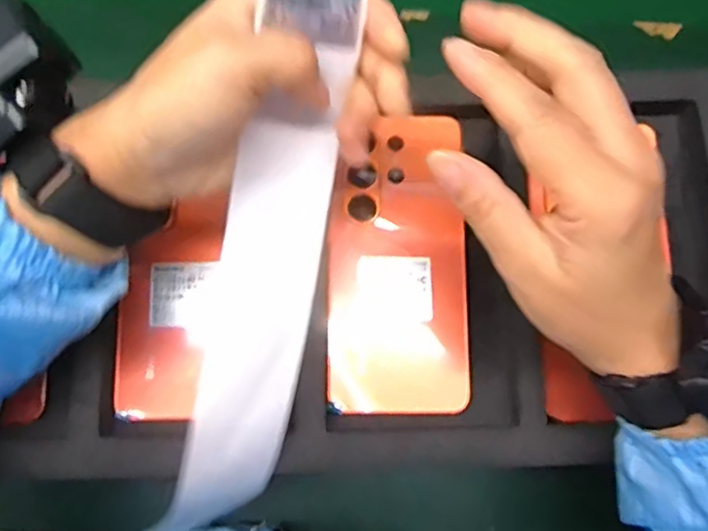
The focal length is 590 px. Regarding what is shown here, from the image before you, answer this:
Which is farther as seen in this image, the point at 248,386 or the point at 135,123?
the point at 248,386

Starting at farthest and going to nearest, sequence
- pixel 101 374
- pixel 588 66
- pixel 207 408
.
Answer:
pixel 101 374 → pixel 207 408 → pixel 588 66

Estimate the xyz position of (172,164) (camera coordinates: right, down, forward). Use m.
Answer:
(-0.071, -0.039, 0.230)

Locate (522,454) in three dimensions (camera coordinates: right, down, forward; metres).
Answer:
(0.089, 0.099, 0.309)

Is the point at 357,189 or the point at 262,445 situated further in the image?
the point at 357,189

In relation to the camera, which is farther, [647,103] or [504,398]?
[647,103]

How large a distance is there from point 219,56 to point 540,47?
0.363 ft

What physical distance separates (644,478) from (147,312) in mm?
257

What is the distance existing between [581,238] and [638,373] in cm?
6.5

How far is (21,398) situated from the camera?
1.017 feet

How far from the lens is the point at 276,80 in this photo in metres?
0.214

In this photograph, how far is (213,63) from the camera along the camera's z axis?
0.668ft

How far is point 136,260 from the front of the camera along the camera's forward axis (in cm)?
33.0

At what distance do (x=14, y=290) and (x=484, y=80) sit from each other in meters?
0.194

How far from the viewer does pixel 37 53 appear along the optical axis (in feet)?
0.694

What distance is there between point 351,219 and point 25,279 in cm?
16.8

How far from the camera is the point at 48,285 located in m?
0.241

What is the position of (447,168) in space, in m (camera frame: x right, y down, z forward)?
(0.033, -0.034, 0.206)

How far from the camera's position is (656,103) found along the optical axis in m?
0.349

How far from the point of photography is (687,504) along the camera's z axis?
0.771 feet

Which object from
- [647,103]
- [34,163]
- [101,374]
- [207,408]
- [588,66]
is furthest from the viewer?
[647,103]

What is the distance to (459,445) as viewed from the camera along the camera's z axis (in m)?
0.319

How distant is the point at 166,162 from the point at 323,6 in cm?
8.4
